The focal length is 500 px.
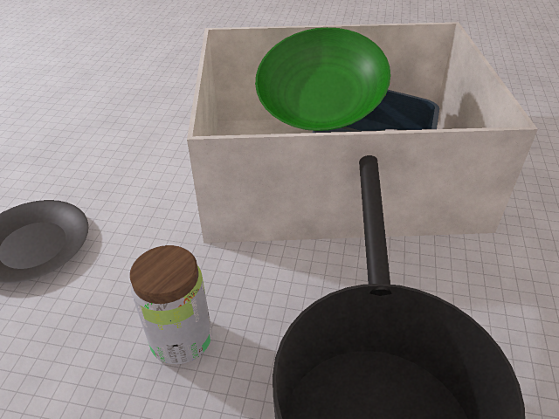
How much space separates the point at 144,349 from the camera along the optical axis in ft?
1.834

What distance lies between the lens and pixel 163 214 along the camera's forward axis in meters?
0.719

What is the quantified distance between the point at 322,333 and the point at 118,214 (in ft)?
1.214

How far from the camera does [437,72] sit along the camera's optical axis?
0.842m

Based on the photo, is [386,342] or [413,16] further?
[413,16]

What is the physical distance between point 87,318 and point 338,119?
40.8cm

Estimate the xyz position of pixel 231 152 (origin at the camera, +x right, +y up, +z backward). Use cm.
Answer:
(-5.5, 6.6, -57.6)

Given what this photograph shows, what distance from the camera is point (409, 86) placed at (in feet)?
2.819

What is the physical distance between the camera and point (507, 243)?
674 mm

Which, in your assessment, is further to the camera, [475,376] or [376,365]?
[376,365]

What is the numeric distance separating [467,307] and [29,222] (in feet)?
1.949

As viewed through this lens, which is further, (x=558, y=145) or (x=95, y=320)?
(x=558, y=145)

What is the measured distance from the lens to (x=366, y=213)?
534 mm

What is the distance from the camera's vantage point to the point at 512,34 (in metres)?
1.151

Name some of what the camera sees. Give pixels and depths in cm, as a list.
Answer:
- jar [171, 303]: 47.4 cm
- bowl [322, 78]: 72.4 cm
- plate [39, 238]: 68.0 cm

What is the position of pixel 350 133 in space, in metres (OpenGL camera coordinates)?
(0.081, 0.087, -0.568)

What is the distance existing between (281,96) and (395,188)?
0.702ft

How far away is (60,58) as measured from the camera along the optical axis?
1.077 m
